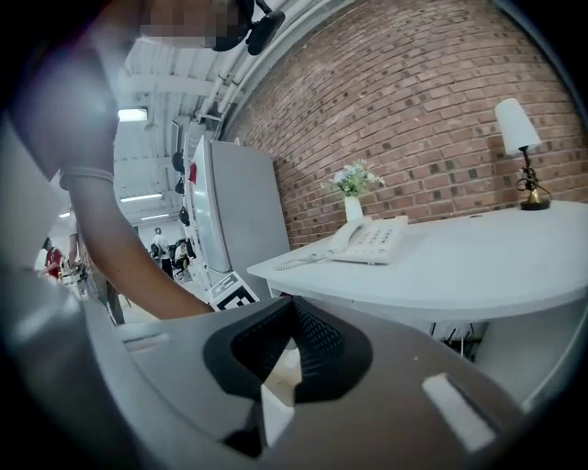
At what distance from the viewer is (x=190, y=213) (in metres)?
1.064

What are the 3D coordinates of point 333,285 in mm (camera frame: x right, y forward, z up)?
(68, 224, -90)

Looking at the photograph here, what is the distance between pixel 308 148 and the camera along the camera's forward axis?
882mm

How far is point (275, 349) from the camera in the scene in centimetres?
8.1

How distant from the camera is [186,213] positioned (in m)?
1.555

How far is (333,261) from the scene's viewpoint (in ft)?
1.131

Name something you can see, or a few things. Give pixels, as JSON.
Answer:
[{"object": "lamp", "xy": [518, 137]}]

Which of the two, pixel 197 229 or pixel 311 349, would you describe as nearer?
pixel 311 349

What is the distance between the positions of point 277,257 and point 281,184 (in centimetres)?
77.4

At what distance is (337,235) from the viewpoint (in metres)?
0.351

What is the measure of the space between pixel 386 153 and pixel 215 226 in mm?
978

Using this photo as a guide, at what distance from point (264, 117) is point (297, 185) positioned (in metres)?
0.862

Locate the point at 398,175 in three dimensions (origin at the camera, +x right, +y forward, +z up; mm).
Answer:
(502, 554, 274)

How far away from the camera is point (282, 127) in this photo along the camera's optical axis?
3.279ft

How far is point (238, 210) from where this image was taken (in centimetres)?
82.4

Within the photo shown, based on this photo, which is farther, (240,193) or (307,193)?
(307,193)

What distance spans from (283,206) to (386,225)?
932mm

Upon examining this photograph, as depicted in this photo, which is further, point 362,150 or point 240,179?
point 240,179
